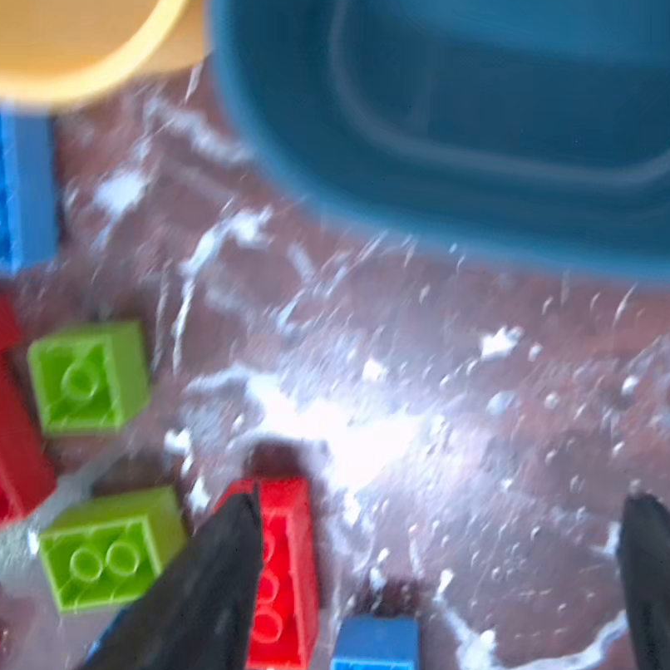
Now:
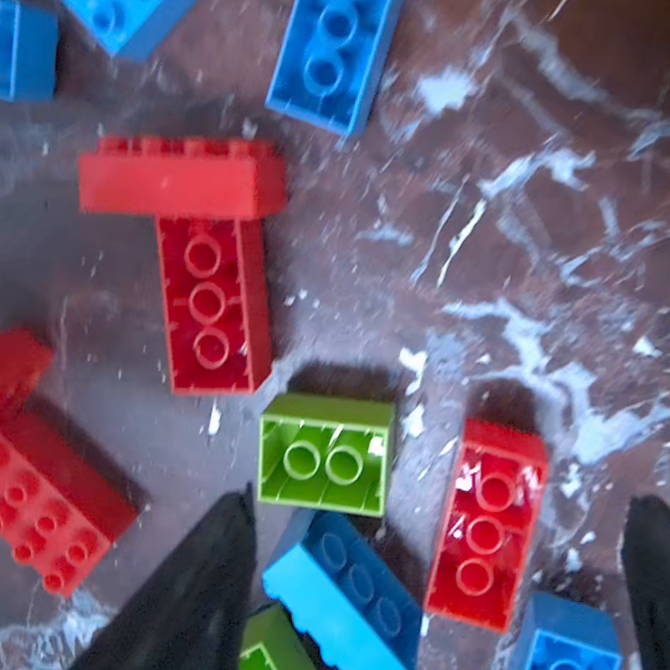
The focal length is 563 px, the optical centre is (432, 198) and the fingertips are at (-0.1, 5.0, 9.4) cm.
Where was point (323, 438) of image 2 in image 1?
[93, 541]
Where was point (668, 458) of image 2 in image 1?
[429, 462]
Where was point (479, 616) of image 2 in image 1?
[279, 660]
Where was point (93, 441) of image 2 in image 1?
out of view
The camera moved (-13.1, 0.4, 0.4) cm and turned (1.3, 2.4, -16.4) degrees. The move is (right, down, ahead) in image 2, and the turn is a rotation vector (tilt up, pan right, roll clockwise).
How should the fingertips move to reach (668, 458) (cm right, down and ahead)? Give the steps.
Same point in image 1: (429, 462)
Lens distortion: small
Corrected for the turn = (429, 462) rotated by (-1.3, -2.4, 16.4) degrees = (328, 463)
Parallax in x = 328 - 668 = -340 px
Pixels from centre = 328 - 432 = -104 px
Depth = (focal length × move right - pixels from centre × move ahead) / parallax = (563 × (-13.1) - (-104) × 0.4) / (-340) = (-7375.3 - (-41.6)) / (-340) = -7333.7 / (-340) = 21.6 cm
Right of the camera ≈ 9.1 cm
Down from the camera ≈ 9.4 cm
From the fingertips = (right, down, depth) - fingertips = (9.1, 9.4, 21.6) - (-0.1, 5.0, 9.4) = (9.2, 4.4, 12.2) cm
Would closing now pinch that exact spot? no
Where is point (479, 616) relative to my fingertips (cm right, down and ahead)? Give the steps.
Same point in image 1: (279, 660)
Lens distortion: small
Corrected for the turn = (279, 660) rotated by (-1.3, -2.4, 16.4) degrees = (119, 622)
Parallax in x = 119 - 479 = -360 px
Pixels from centre = 119 - 432 = -313 px
Depth = (focal length × move right - pixels from centre × move ahead) / parallax = (563 × (-13.1) - (-313) × 0.4) / (-360) = (-7375.3 - (-125.2)) / (-360) = -7250.1 / (-360) = 20.1 cm
Right of the camera ≈ 1.7 cm
Down from the camera ≈ 14.0 cm
From the fingertips = (right, down, depth) - fingertips = (1.7, 14.0, 20.1) - (-0.1, 5.0, 9.4) = (1.8, 9.0, 10.7) cm
Would closing now pinch that exact spot? no
